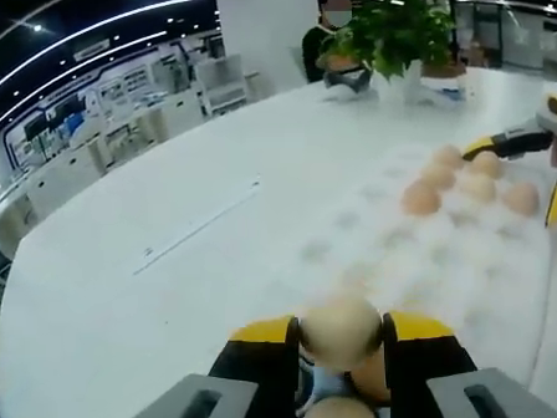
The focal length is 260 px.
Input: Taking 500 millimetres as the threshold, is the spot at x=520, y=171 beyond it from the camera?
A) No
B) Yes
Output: A)
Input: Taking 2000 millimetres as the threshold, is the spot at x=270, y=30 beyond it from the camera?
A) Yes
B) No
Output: A)
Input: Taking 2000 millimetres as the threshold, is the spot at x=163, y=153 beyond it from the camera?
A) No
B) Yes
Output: A)
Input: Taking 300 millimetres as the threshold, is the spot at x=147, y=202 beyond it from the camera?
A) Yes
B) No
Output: A)
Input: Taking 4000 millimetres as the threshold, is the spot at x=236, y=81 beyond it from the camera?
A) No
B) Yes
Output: A)
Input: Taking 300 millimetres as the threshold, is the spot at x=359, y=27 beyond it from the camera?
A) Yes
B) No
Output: A)
